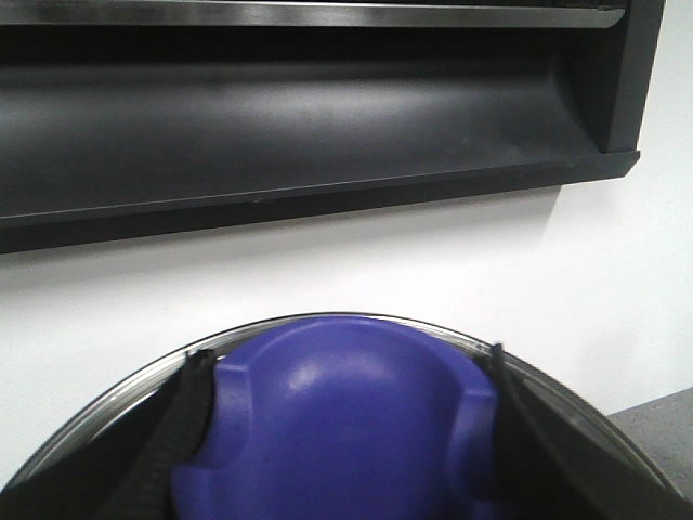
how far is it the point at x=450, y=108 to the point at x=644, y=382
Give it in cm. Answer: 44.4
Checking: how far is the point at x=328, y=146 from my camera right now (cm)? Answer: 36.5
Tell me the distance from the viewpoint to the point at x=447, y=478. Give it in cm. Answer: 8.8
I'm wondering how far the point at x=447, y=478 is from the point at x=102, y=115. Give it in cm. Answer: 30.6
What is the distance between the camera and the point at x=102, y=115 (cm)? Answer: 32.0
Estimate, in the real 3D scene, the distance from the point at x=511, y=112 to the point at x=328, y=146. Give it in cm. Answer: 16.1
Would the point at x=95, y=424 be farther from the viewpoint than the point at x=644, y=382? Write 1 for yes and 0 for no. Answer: 0
